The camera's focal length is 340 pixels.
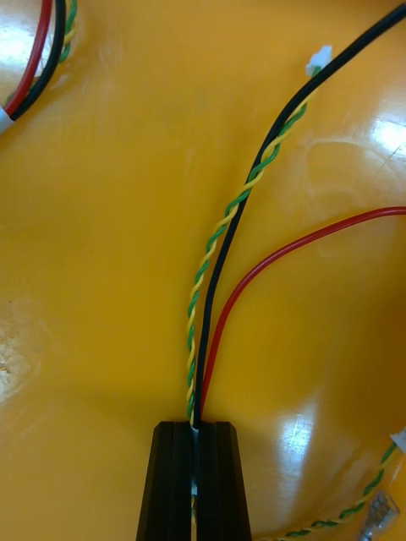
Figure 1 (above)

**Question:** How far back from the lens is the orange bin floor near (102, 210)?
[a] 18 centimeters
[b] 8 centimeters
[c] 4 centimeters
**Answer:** b

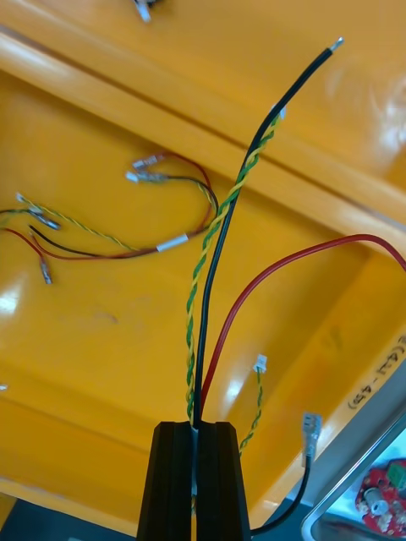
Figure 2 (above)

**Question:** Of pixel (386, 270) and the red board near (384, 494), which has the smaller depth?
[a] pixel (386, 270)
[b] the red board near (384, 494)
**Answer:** a

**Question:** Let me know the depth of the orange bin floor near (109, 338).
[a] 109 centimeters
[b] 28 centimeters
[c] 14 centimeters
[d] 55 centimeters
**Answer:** b

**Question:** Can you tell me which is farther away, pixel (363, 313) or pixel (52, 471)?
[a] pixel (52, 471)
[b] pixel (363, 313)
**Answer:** a

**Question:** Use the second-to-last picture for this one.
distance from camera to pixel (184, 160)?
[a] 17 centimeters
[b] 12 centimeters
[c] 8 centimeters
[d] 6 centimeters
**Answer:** c

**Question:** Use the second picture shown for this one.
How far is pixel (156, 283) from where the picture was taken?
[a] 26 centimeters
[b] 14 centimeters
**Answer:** a

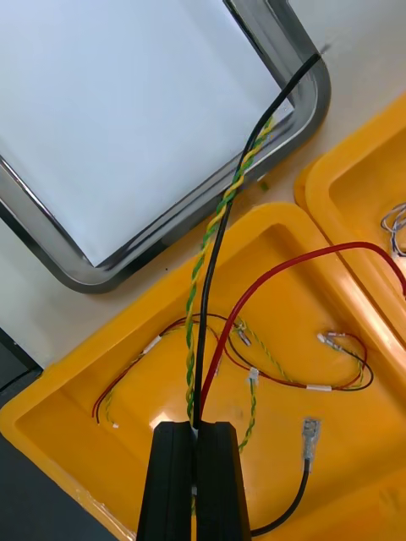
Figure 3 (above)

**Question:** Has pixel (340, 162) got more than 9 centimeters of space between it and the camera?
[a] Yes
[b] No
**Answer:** a

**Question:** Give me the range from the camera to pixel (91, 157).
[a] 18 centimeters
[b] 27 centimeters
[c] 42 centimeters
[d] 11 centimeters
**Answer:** b

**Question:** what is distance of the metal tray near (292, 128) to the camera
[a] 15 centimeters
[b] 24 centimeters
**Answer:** b

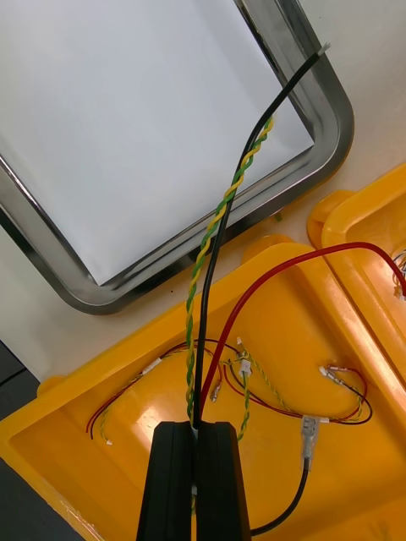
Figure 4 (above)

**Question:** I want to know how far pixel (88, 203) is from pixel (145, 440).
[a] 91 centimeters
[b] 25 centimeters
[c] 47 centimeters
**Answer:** b

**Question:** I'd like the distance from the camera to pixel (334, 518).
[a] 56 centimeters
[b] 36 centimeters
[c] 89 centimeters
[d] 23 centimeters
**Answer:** b

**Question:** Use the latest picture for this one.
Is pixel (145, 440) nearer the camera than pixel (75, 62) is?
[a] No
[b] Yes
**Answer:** a

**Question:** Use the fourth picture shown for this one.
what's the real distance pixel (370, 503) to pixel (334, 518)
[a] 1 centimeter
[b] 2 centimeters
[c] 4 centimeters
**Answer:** c

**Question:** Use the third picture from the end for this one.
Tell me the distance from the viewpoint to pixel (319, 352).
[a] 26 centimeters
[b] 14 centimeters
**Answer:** a

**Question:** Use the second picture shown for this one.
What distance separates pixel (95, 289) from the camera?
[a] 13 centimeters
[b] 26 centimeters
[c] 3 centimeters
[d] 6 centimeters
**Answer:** b

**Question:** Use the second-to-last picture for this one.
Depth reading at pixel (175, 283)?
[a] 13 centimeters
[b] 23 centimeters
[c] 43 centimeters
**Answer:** b

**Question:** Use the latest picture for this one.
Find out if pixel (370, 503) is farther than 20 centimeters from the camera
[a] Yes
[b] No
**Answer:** a

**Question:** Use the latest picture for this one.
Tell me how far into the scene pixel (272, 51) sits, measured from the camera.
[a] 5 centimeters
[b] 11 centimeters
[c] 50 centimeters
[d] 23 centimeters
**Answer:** d

